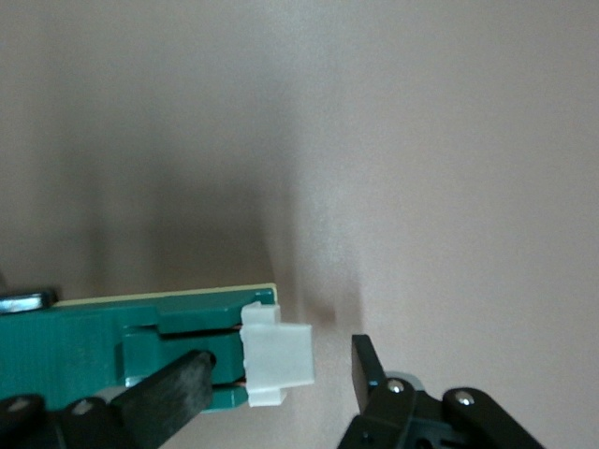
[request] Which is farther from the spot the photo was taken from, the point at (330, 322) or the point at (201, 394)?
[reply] the point at (330, 322)
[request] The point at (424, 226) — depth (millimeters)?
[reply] 201 mm
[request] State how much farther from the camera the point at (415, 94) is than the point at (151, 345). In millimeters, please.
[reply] 49 mm
